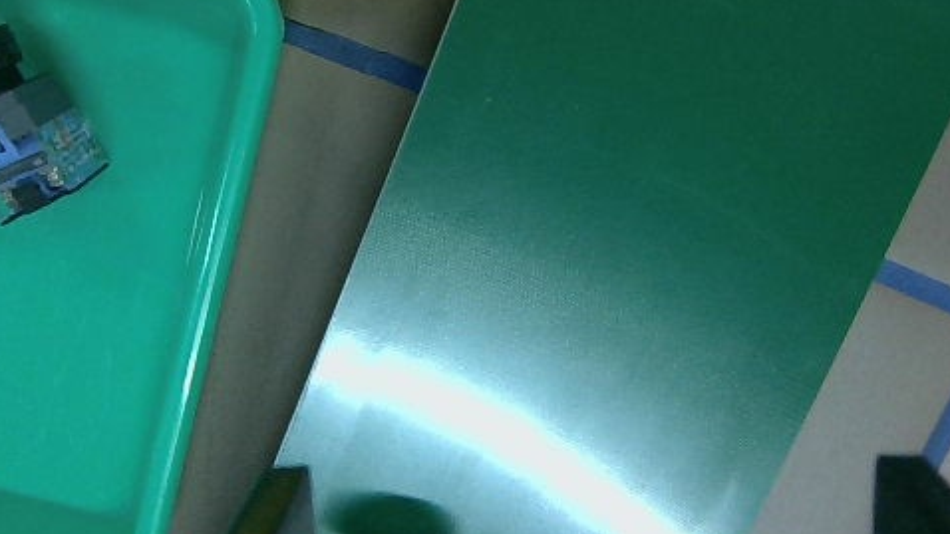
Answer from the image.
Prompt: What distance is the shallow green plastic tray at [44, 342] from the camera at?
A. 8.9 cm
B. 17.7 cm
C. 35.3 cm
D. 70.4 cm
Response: C

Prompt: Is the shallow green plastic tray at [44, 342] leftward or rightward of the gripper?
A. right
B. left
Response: B

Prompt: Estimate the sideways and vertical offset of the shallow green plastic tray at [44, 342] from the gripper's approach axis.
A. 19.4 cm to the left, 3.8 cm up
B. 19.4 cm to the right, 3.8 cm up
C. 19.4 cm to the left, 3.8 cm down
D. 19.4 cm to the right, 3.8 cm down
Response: C

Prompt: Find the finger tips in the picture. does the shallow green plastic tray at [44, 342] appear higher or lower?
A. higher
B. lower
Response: A

